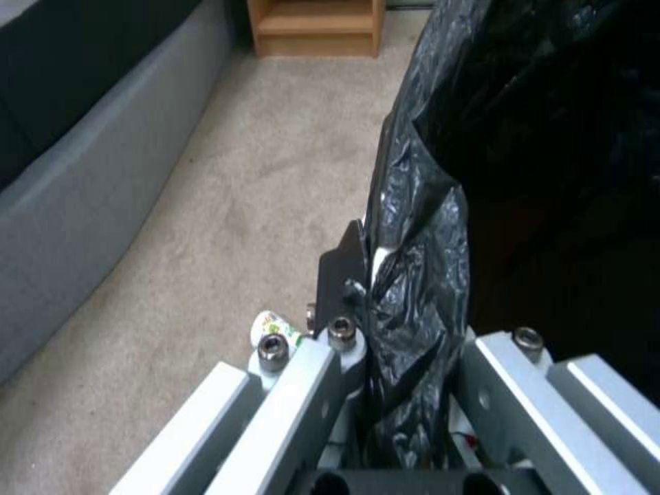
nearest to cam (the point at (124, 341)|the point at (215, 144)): The point at (124, 341).
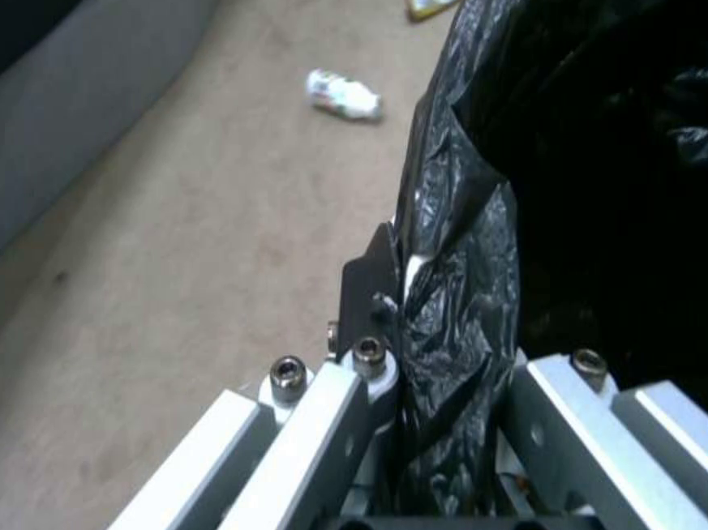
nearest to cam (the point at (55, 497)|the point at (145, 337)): The point at (55, 497).
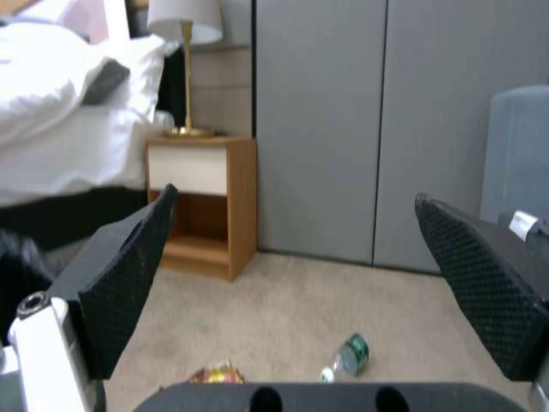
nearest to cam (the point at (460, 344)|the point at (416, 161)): The point at (460, 344).
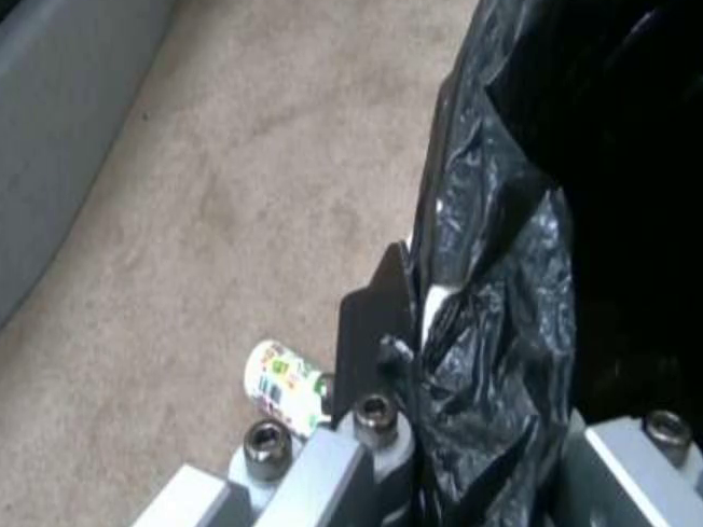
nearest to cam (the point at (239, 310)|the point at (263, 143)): The point at (239, 310).
